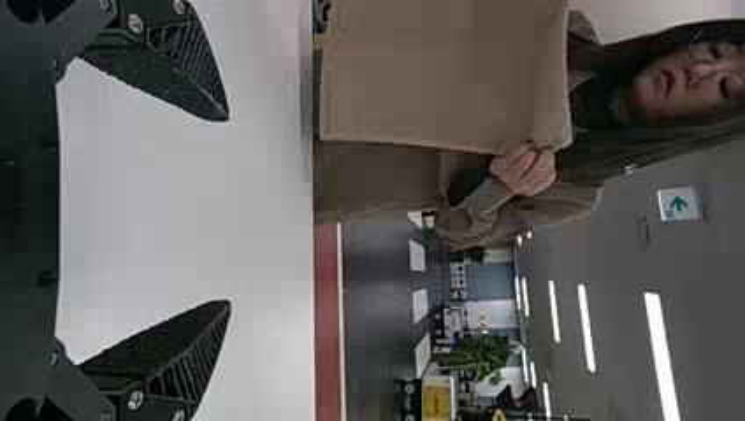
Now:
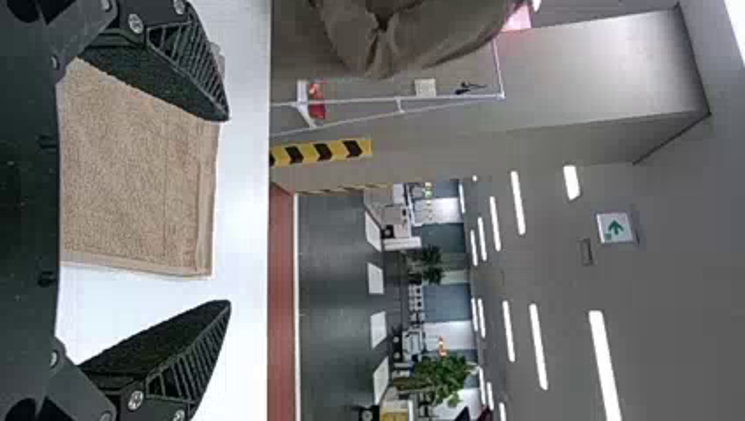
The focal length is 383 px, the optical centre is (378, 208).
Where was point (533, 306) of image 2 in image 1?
[581, 286]
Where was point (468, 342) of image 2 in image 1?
[511, 322]
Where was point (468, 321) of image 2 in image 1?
[511, 300]
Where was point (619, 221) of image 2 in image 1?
[683, 197]
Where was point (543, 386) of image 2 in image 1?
[591, 368]
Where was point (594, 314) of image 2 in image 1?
[650, 296]
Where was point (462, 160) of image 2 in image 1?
hidden
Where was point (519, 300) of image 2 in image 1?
[566, 280]
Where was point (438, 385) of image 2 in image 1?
[479, 362]
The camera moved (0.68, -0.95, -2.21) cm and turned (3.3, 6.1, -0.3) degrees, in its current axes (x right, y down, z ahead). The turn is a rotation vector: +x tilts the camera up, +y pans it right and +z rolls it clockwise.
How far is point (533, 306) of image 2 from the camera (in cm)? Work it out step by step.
In image 1: (581, 286)
Lens distortion: small
Corrected for the turn = (581, 286) rotated by (-3.3, -6.1, 0.3) degrees = (533, 306)
Shift in x = 533 − 533 = 0 px, too small to triangulate
Depth by eye ≈ 605.1 cm
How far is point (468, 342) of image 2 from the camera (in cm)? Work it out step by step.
In image 1: (511, 322)
Lens distortion: small
Corrected for the turn = (511, 322) rotated by (-3.3, -6.1, 0.3) degrees = (468, 343)
Shift in y = 343 − 342 = 1 px, too small to triangulate
Depth by eye ≈ 1052.1 cm
